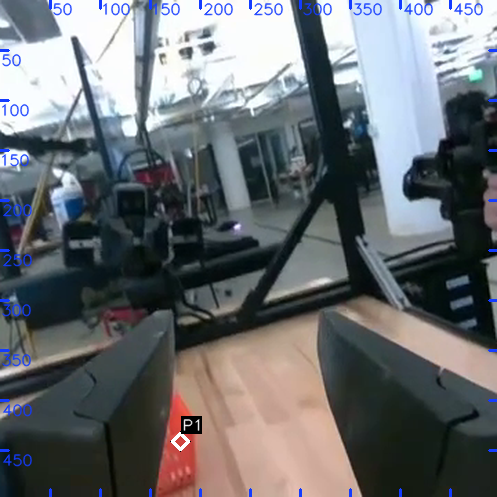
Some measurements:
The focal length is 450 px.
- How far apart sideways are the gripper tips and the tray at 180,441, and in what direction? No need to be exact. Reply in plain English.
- The left/right displacement of the tray at 180,441 relative to the tool tip is 35 mm to the left.
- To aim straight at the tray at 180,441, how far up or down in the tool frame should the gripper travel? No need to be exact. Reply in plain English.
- The tool-frame vertical offset from the gripper line to the tray at 180,441 comes out to 247 mm down.
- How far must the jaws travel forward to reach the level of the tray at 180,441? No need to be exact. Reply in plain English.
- Moving straight along its axis, the tool tip reaches the level of the tray at 180,441 after 230 mm.
